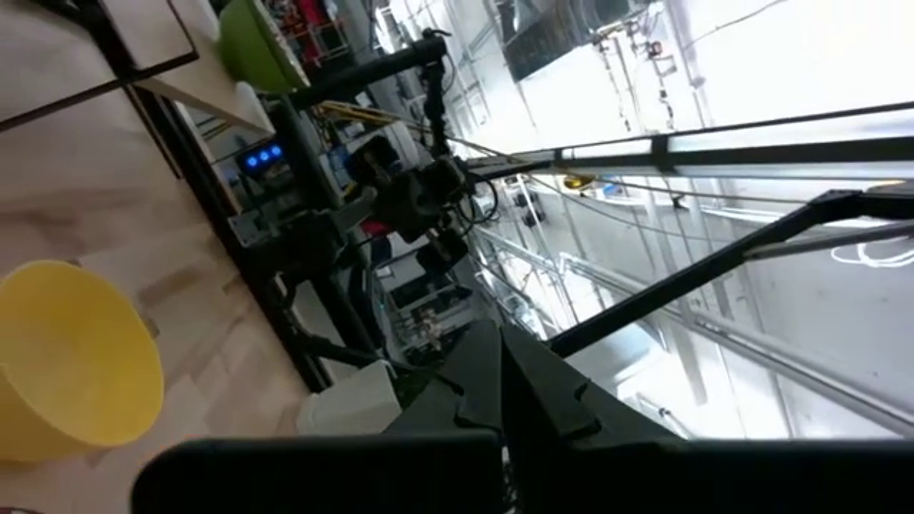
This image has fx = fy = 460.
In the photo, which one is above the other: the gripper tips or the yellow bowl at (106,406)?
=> the gripper tips
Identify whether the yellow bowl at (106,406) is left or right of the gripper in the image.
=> left
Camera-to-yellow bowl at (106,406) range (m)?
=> 0.309m
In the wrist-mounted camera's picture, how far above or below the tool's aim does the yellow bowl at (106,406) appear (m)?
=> down by 0.142m
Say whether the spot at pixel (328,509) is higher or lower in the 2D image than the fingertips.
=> lower
